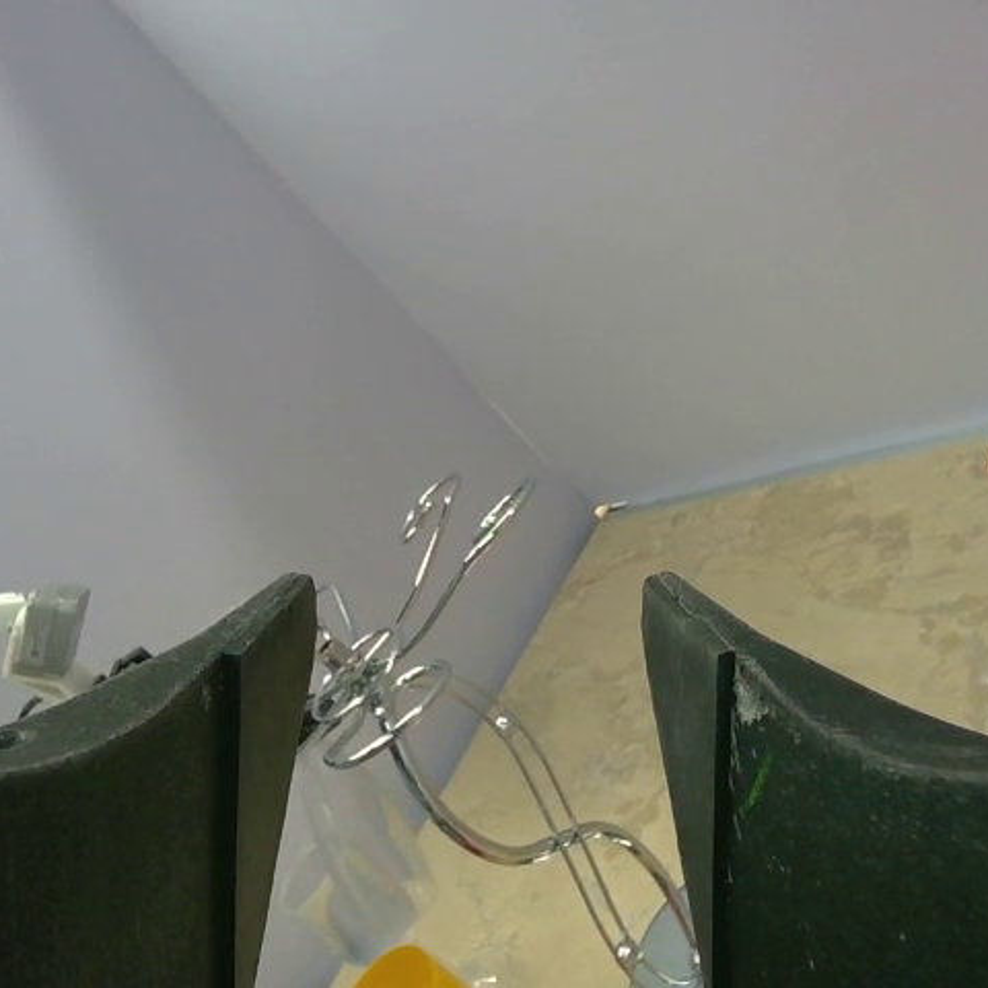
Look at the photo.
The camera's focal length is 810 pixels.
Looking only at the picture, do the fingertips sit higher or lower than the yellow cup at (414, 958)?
Higher
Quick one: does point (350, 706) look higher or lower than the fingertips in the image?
Lower
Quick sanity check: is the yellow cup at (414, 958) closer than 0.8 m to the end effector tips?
Yes
